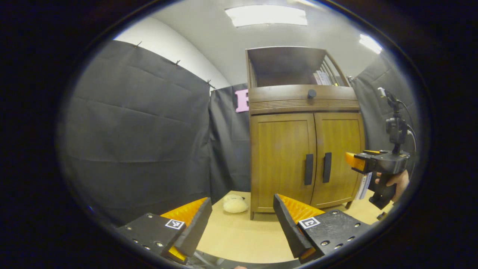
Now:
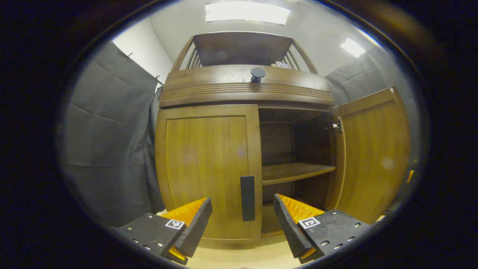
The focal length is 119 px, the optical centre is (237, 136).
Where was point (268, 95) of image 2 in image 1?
[319, 107]
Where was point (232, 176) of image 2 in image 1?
[298, 157]
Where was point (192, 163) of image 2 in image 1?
[275, 149]
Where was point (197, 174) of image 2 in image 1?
[277, 156]
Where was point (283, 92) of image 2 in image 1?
[327, 104]
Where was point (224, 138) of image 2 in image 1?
[294, 134]
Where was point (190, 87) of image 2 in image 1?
[269, 101]
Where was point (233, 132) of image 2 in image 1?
[299, 131]
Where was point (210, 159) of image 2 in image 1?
[286, 147]
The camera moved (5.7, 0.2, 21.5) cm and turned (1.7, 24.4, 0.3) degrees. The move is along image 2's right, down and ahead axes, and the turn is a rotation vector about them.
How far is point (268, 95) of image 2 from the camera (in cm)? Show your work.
Match in image 1: (319, 107)
Lens distortion: too large to triangulate
Depth ≈ 30.4 cm
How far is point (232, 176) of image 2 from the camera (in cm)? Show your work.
Match in image 1: (298, 157)
Lens distortion: too large to triangulate
Depth ≈ 27.1 cm
